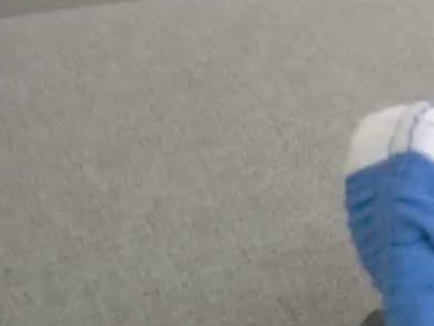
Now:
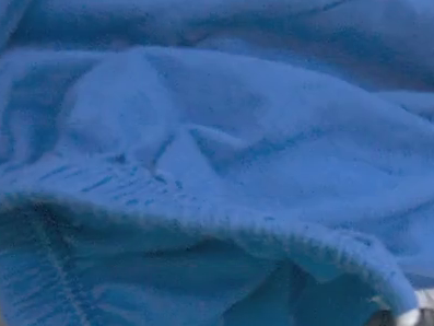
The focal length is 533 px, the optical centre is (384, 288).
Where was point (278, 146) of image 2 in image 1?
out of view
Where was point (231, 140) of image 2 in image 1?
out of view
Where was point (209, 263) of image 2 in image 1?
out of view
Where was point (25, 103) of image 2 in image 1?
out of view
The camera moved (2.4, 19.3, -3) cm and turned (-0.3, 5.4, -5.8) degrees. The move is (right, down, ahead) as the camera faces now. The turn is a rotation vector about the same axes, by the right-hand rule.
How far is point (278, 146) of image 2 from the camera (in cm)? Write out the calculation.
In image 1: out of view, so can't triangulate
Estimated depth ~ 15.3 cm
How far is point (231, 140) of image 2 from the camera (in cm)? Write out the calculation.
In image 1: out of view, so can't triangulate
Estimated depth ~ 14.3 cm
